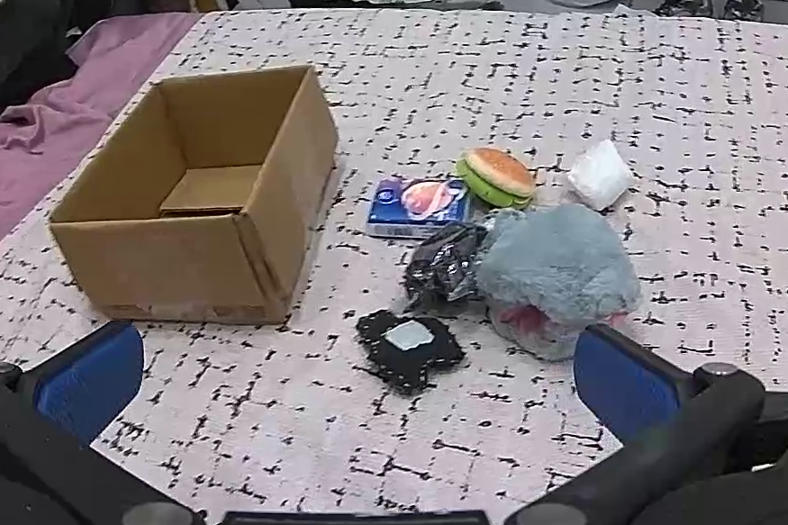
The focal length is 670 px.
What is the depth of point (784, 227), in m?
0.42
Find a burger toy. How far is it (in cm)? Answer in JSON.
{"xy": [493, 176], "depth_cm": 48.3}
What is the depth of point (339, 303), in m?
0.45
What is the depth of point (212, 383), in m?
0.42
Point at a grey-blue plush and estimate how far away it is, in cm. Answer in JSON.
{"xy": [557, 279], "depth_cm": 35.1}
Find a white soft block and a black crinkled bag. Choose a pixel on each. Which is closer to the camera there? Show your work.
White soft block: at (597, 176), depth ≈ 46.7 cm
Black crinkled bag: at (444, 261), depth ≈ 42.1 cm
Comparison: 42.1 < 46.7
Closer: black crinkled bag
